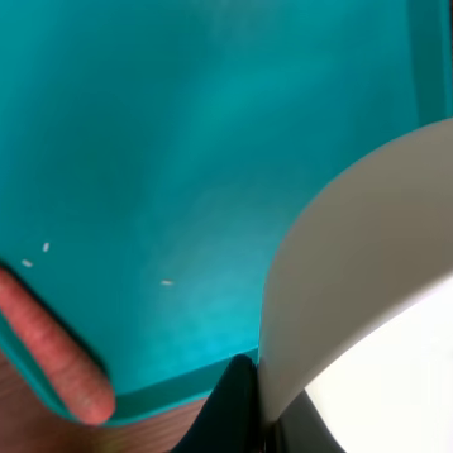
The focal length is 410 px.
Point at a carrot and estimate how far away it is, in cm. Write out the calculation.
Location: (84, 387)
Opposite edges: (30, 352), (62, 329)
Apparent size = sqrt((62 - 30)^2 + (352 - 329)^2) = 39 px
True size: about 2.3 cm
Depth = focal length * true size / apparent size = 410 * 2.3 / 39 = 24.2 cm
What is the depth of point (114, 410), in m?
0.292
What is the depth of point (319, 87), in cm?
23.1
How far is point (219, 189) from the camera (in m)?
0.245
